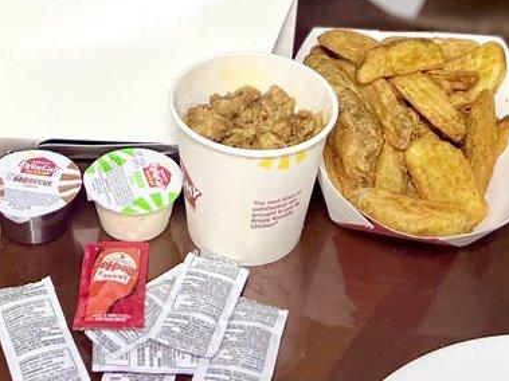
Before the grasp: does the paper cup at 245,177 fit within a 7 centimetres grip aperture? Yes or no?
No

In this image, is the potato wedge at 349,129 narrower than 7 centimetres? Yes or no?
Yes

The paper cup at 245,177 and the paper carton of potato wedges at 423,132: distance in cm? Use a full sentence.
The actual distance between the paper cup at 245,177 and the paper carton of potato wedges at 423,132 is close to 15.0 centimetres.

